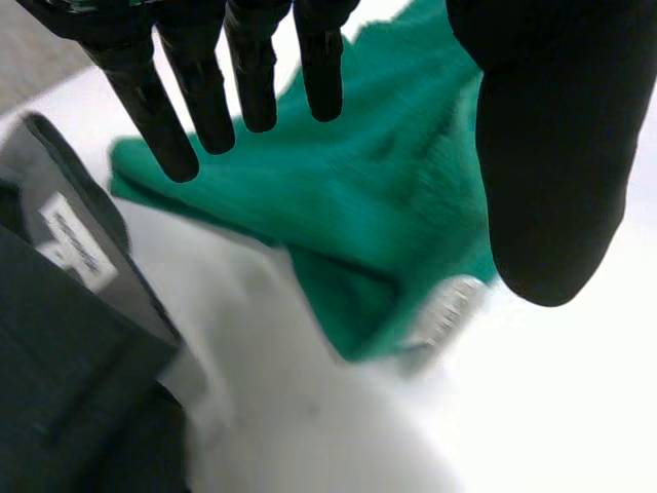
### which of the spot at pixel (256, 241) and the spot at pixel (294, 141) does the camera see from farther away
The spot at pixel (294, 141)

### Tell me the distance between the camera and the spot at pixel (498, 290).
21.3 centimetres

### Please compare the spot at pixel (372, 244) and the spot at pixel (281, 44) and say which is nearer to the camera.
The spot at pixel (372, 244)

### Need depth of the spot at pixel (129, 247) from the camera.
30.4 centimetres

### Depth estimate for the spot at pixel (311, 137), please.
31.2 centimetres

